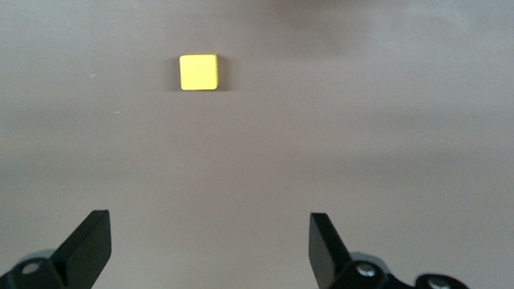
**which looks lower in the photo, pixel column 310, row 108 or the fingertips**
the fingertips

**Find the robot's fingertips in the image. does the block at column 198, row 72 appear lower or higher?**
higher

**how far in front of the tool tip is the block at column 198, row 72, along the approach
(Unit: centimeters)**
32.8

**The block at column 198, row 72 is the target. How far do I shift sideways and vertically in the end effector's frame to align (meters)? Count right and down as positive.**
-0.038, -0.058

